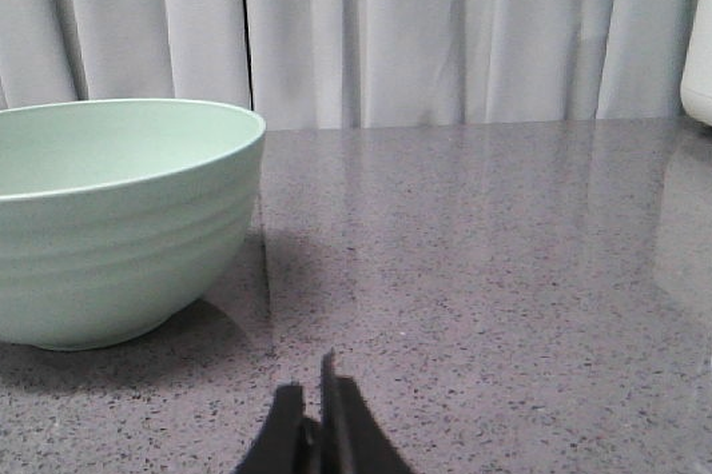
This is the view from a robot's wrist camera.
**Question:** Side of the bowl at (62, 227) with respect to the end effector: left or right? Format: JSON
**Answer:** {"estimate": "left"}

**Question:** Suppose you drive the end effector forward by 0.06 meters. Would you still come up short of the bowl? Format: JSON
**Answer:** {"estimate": true}

